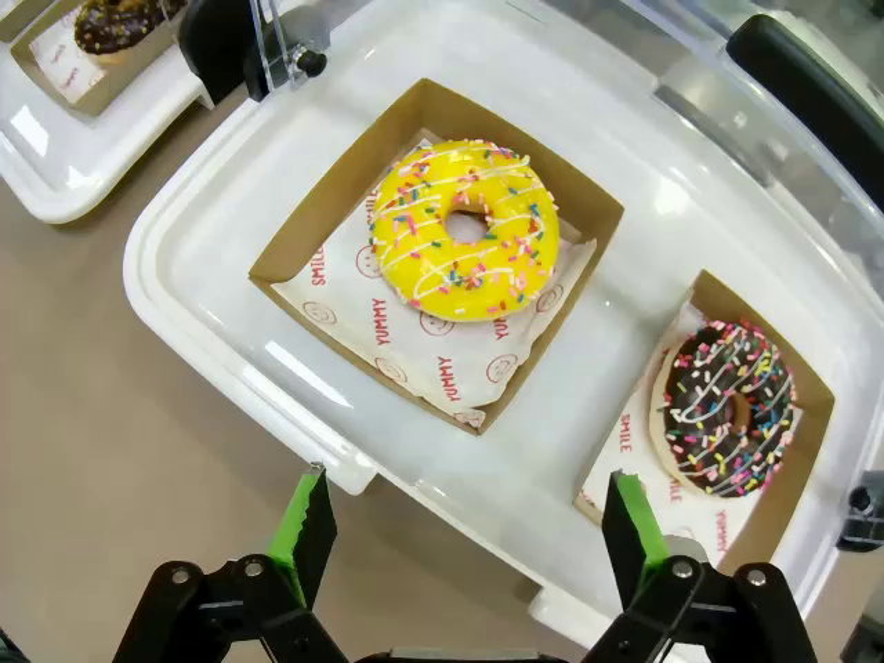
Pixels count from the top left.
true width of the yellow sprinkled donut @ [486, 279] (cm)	9.1
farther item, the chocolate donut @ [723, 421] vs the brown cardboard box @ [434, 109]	brown cardboard box
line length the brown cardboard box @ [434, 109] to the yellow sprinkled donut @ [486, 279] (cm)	10.7
